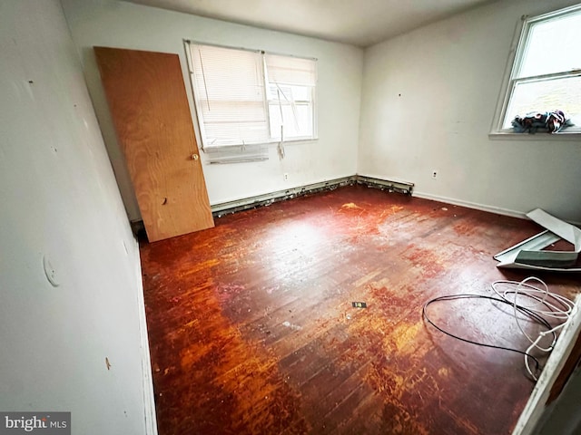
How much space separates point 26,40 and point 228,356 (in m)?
1.64

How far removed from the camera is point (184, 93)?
260 centimetres

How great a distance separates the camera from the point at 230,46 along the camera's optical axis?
2910 mm

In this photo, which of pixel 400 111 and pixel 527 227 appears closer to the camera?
pixel 527 227

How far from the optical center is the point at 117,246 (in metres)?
1.46

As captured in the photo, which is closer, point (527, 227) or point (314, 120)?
point (527, 227)

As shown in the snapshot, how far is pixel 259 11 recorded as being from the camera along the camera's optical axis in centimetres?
261

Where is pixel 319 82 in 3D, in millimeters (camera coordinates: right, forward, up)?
(467, 3779, 2200)

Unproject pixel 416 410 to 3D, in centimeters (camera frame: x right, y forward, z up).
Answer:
(58, 106, -88)

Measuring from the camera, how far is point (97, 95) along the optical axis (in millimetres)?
2393

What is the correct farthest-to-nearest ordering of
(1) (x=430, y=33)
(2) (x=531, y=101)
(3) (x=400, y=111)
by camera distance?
(3) (x=400, y=111)
(1) (x=430, y=33)
(2) (x=531, y=101)

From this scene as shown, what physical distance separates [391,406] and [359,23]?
3976 mm

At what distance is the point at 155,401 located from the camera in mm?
1117

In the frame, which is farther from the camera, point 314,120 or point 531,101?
point 314,120

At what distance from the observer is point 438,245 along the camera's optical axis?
7.93 feet

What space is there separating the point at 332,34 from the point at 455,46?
1645mm

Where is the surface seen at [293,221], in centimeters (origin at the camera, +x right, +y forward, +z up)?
(4, 313, -6)

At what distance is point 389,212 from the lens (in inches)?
130

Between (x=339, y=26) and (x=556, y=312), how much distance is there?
375 centimetres

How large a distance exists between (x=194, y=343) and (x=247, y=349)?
0.34 meters

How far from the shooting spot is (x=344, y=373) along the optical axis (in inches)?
48.0

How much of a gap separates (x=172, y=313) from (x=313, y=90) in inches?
145

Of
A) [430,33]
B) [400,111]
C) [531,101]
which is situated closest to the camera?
[531,101]
